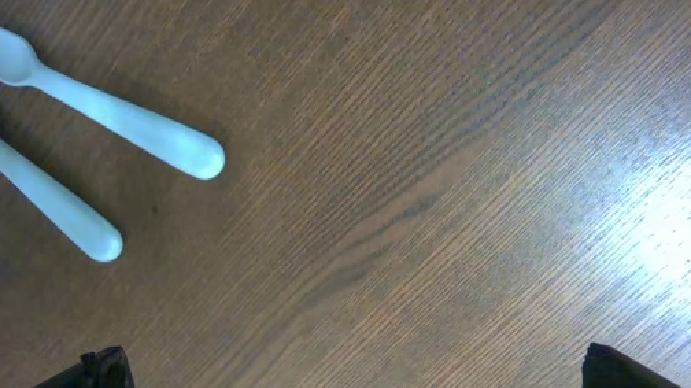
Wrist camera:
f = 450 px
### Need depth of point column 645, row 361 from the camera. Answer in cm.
23.3

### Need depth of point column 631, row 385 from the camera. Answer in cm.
7.7

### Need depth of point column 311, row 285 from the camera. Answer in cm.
24.0

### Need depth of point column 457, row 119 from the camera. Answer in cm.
22.1

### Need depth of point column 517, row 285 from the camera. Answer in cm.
23.2

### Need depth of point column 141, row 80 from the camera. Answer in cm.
23.0

